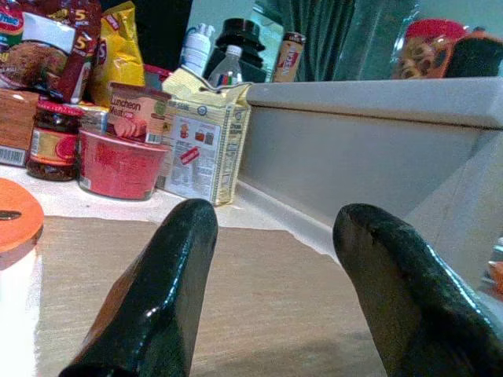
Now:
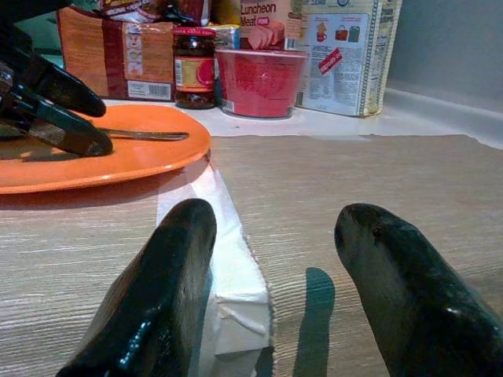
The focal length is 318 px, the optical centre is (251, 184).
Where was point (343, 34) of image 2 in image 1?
[201, 136]
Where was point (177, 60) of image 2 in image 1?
[36, 131]
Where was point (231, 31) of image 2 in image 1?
[101, 113]
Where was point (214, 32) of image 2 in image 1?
[81, 112]
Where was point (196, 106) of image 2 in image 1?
[51, 178]
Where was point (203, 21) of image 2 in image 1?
[74, 99]
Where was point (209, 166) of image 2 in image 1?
[33, 250]
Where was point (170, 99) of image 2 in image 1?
[22, 165]
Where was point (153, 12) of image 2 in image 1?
[18, 81]
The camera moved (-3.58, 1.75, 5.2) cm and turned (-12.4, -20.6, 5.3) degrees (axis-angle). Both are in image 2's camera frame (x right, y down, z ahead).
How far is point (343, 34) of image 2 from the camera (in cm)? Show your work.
Same point in image 1: (201, 136)
Lens distortion: small
With the camera's turn undone = (201, 136) rotated by (12.4, 20.6, -5.3) degrees = (309, 61)
Parallax in x = 309 - 343 = -34 px
Pixels from centre = 309 - 251 = 58 px
Depth = (focal length * move right - pixels from centre * move ahead) / parallax = (318 * (-3.58) - 58 * 5.2) / (-34) = (-1138.44 - 301.6) / (-34) = -1440.04 / (-34) = 42.4 cm
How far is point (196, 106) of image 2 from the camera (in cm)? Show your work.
Same point in image 1: (51, 178)
Lens distortion: small
With the camera's turn undone = (51, 178) rotated by (12.4, 20.6, -5.3) degrees = (181, 125)
Parallax in y = 125 - 106 = 19 px
Pixels from centre = 125 - 184 = -59 px
Depth = (focal length * move down - pixels from centre * move ahead) / parallax = (318 * 1.75 - (-59) * 5.2) / 19 = (556.5 - (-306.8)) / 19 = 863.3 / 19 = 45.4 cm
